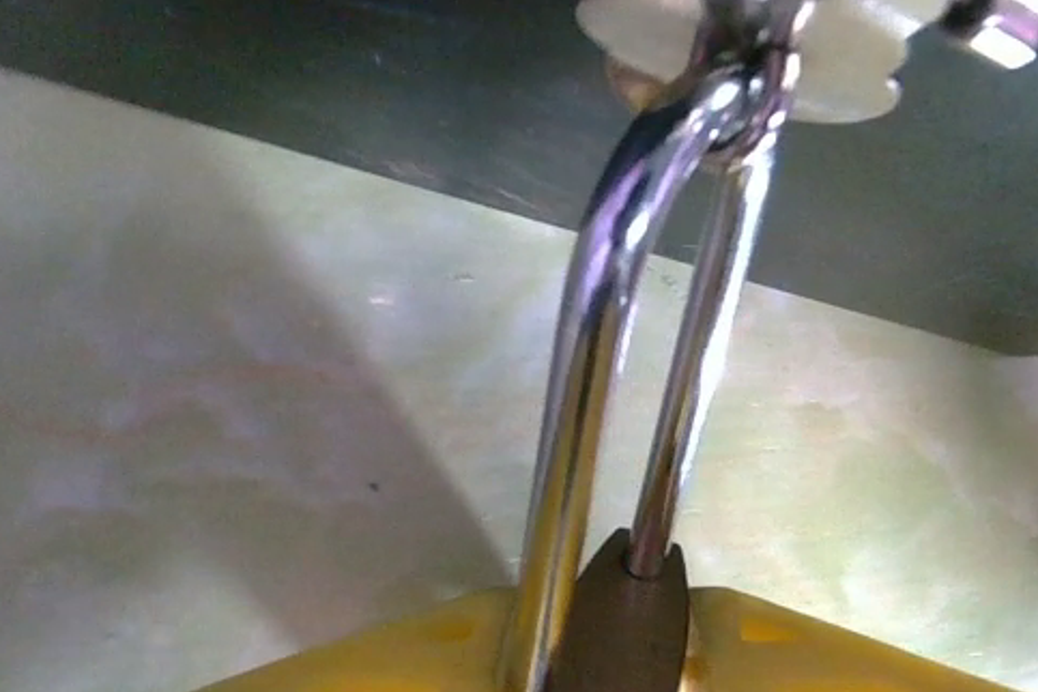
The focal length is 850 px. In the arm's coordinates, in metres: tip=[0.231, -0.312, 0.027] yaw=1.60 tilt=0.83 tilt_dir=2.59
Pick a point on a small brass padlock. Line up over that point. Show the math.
Small brass padlock: at (622, 680)
Spot straight below the gripper: (604, 577)
Gap right in the picture: about -0.008 m (measured in the arm's xy plane; from this camera angle, the point appears right of the landing spot)
Gap up in the picture: about -0.007 m
Picture right, in the arm's axes = (cos(yaw), sin(yaw)) = (cos(1.60), sin(1.60)) = (-0.029, 1.000)
Picture up, in the arm's axes = (-sin(yaw), cos(yaw)) = (-1.000, -0.029)
Move = gap right * picture right + gap up * picture up = -0.008 * (-0.029, 1.000) + (-0.007) * (-1.000, -0.029) = (0.007, -0.008) m
New position = tip + move = (0.231, -0.312) + (0.007, -0.008) = (0.238, -0.320) m
Distance to move = sqrt(0.007^2 + (-0.008)^2) = 0.011 m
Lined up already (within 0.02 m)? 0.011 < 0.02, so yes
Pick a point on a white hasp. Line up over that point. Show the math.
White hasp: at (811, 24)
Spot straight below the gripper: (604, 577)
Gap right in the picture: about -0.013 m (measured in the arm's xy plane; from this camera angle, the point appears right of the landing spot)
Gap up in the picture: about 0.041 m
Picture right, in the arm's axes = (cos(yaw), sin(yaw)) = (cos(1.60), sin(1.60)) = (-0.029, 1.000)
Picture up, in the arm's axes = (-sin(yaw), cos(yaw)) = (-1.000, -0.029)
Move = gap right * picture right + gap up * picture up = -0.013 * (-0.029, 1.000) + 0.041 * (-1.000, -0.029) = (-0.041, -0.014) m
New position = tip + move = (0.231, -0.312) + (-0.041, -0.014) = (0.190, -0.326) m
Distance to move = sqrt((-0.041)^2 + (-0.014)^2) = 0.043 m
Lined up already (within 0.02 m)? 0.043 >= 0.02, so no
